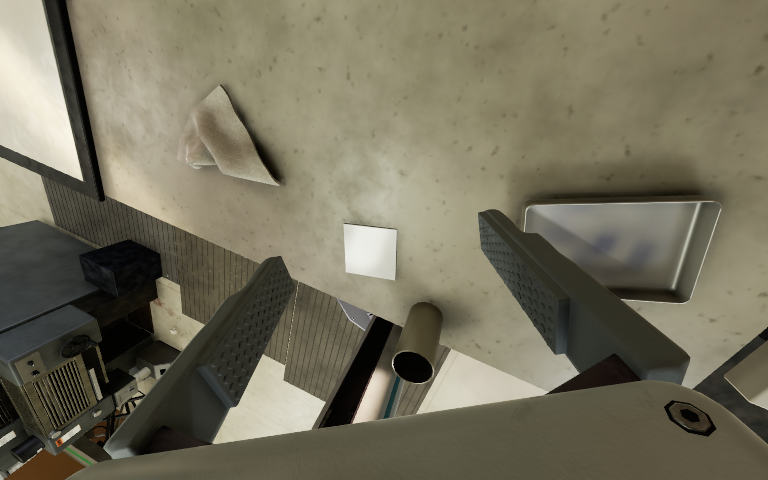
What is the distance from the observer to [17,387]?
4.578 feet

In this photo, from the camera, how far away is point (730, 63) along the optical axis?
0.23 metres

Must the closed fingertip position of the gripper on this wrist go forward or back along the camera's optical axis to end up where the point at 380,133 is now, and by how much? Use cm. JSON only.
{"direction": "forward", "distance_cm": 18.8}

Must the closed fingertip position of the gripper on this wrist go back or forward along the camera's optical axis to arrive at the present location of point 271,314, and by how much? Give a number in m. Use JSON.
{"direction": "back", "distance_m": 0.020}

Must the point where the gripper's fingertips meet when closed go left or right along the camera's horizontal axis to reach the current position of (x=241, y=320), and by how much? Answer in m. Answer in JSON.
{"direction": "left", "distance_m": 0.053}

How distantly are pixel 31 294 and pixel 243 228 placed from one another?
218.2 centimetres

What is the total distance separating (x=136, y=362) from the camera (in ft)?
7.13

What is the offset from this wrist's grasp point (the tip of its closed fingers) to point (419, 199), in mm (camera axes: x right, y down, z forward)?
(47, -59, 203)

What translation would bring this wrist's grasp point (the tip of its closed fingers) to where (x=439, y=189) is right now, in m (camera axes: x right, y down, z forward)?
(0.071, -0.069, 0.191)

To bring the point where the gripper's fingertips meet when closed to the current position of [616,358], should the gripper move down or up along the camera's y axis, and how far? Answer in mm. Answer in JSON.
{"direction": "down", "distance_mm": 19}

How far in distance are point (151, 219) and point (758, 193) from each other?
240.3 cm

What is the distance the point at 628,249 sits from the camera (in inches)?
11.75

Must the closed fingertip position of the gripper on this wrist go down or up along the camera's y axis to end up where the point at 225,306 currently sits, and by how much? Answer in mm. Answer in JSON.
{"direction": "down", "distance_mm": 20}

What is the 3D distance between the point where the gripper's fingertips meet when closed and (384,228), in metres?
0.23

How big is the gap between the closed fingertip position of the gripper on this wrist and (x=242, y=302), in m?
0.07

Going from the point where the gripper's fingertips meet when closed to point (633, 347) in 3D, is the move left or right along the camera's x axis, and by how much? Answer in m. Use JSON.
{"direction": "right", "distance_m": 0.053}

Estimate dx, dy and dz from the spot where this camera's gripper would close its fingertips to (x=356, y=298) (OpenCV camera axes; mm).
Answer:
(-43, 88, 293)

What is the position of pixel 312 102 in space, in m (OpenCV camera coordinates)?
(-0.091, -0.175, 0.345)

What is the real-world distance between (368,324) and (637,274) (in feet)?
3.04

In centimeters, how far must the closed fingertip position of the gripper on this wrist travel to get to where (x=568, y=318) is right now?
8.9
